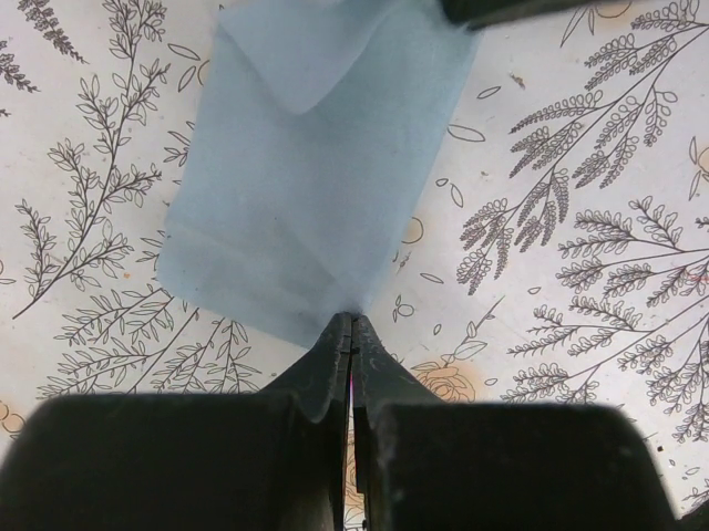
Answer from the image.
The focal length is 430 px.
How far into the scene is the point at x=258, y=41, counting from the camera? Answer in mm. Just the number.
128
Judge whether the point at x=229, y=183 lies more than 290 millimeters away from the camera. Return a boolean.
false
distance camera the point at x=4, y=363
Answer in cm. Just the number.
15.8
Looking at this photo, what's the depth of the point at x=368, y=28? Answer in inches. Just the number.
5.0
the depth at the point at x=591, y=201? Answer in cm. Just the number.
14.1
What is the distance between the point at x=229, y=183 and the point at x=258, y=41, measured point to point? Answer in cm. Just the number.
4.4
